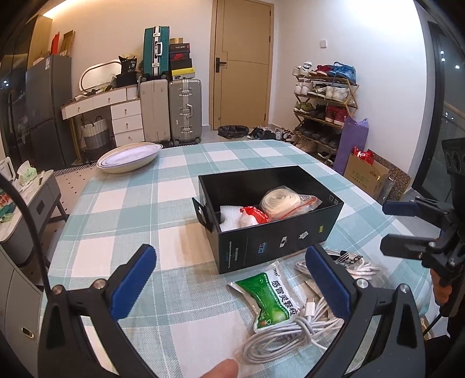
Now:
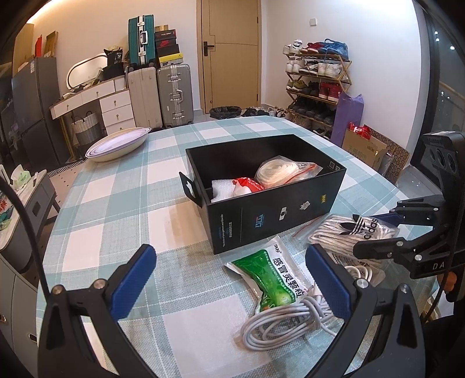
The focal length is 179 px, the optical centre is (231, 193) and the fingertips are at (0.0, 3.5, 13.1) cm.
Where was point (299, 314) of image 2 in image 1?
[292, 332]
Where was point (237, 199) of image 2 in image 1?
[244, 229]
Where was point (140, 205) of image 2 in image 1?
[150, 222]
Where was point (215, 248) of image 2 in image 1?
[221, 268]
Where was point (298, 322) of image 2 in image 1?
[291, 338]
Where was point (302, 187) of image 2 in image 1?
[302, 219]
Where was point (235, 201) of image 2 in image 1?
[243, 231]
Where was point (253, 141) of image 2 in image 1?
[260, 171]
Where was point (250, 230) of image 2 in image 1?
[253, 255]
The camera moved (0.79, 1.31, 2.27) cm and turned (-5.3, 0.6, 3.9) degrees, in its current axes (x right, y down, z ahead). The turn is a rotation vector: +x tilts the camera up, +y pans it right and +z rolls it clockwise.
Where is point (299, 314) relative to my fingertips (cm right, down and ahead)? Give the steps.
Same point in image 1: (292, 332)
Lens distortion: too large to triangulate
Estimated depth ≈ 10.8 cm
Right of the camera ≈ 5.2 cm
Down from the camera ≈ 9.4 cm
Offset = (right, down, depth) - fingertips = (5.2, 9.4, 10.8) - (0.0, 3.5, 13.1) = (5.2, 5.9, -2.3) cm
Between the fingers? no
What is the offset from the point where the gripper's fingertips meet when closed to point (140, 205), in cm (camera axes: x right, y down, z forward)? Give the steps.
Same point in image 1: (150, 222)
Lens distortion: too large to triangulate
Estimated depth ≈ 25.1 cm
Right of the camera ≈ -14.1 cm
Down from the camera ≈ 1.9 cm
Offset = (right, down, depth) - fingertips = (-14.1, 1.9, 25.1) - (0.0, 3.5, 13.1) = (-14.1, -1.6, 12.0) cm
Between the fingers? no
